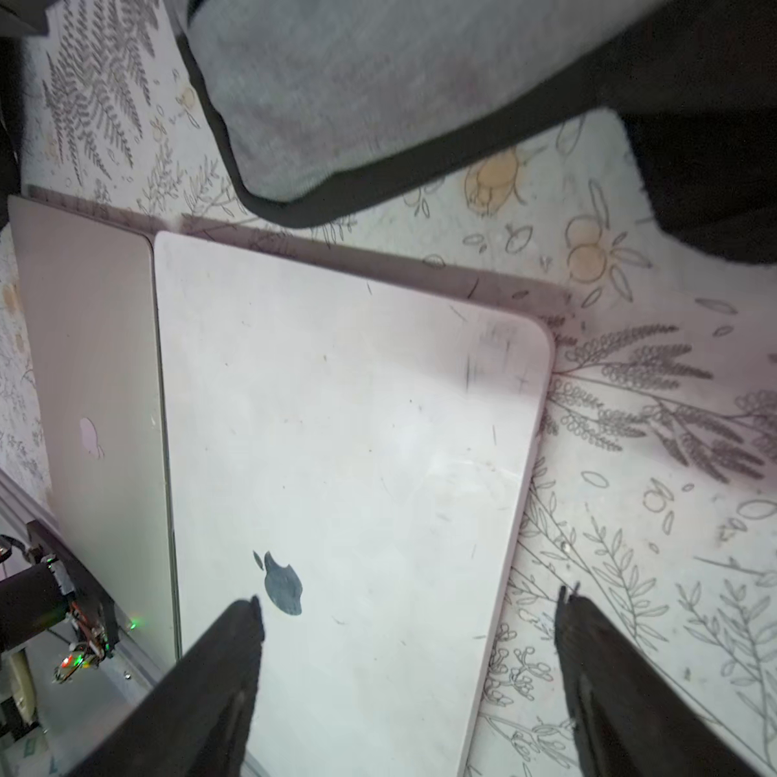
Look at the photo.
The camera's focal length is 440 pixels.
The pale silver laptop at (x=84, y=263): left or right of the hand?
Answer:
Left
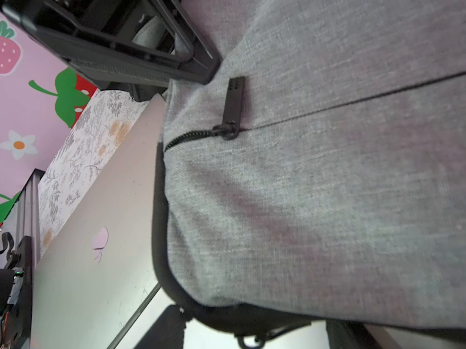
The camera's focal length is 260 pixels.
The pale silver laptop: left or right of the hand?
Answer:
Left
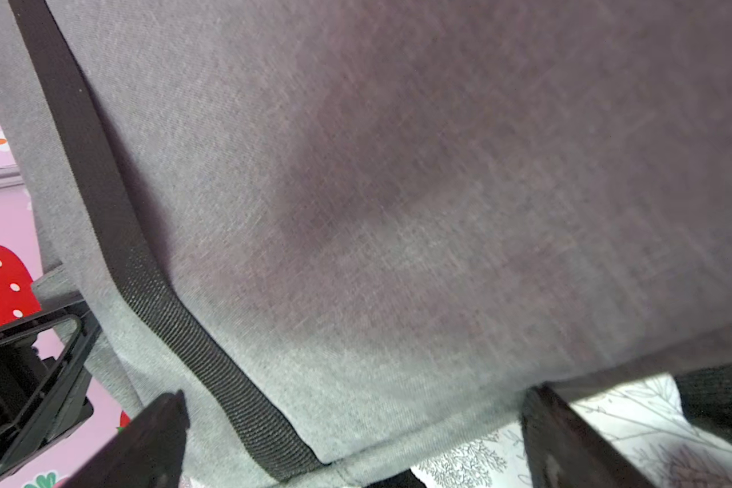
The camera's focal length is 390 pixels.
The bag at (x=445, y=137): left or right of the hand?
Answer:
Right
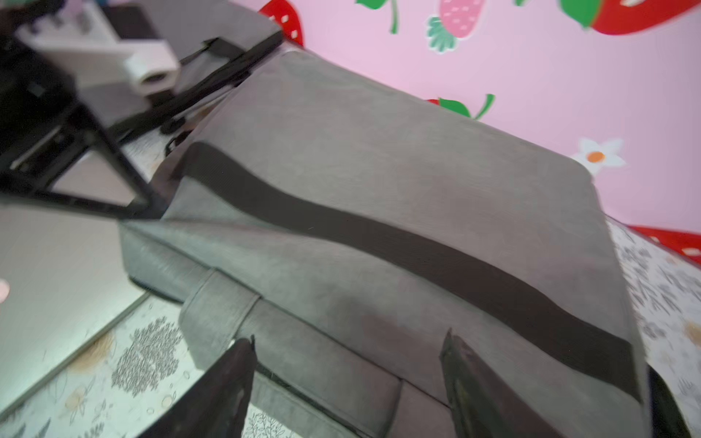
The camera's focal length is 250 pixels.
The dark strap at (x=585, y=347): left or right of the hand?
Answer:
Right
